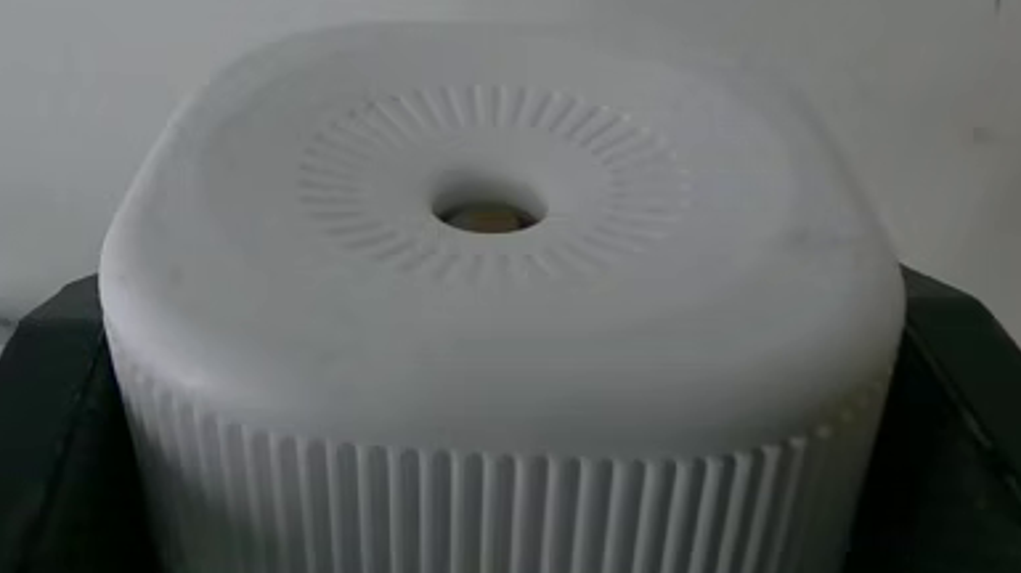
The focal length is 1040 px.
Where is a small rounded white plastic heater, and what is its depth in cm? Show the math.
Position in the image: (505, 327)
Edge pixels: (131, 416), (879, 416)
Apparent size = 879 - 131 = 748 px
Real size ≈ 5.0 cm
Depth = focal length * real size / apparent size = 1040 * 5.0 / 748 = 7.0 cm
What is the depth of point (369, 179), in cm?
7.9
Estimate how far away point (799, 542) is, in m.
0.07
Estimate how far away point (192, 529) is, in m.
0.07
